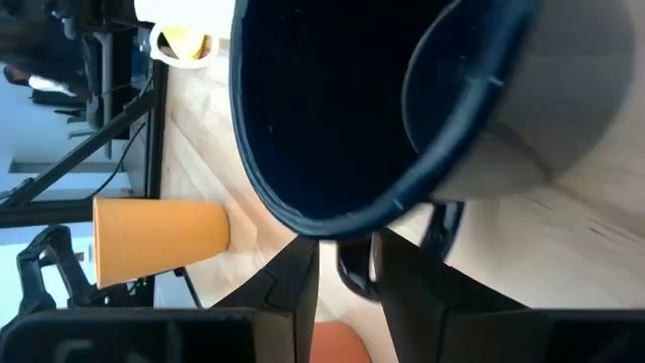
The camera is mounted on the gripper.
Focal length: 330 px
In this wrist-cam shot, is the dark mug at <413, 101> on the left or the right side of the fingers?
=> right
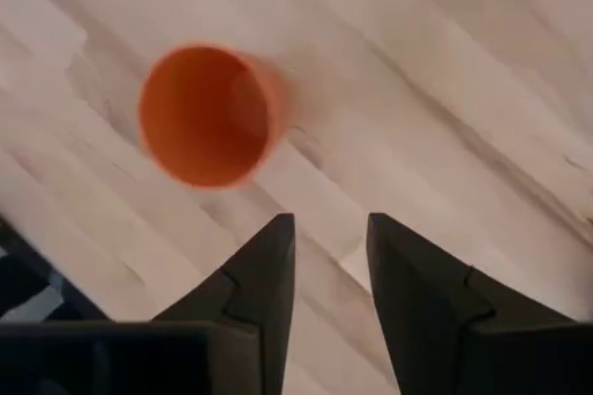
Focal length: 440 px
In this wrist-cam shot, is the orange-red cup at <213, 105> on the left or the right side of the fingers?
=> left
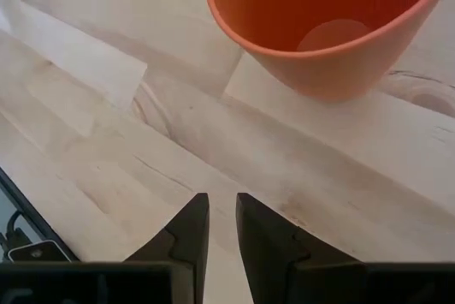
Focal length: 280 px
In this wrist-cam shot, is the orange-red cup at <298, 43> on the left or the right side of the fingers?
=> right
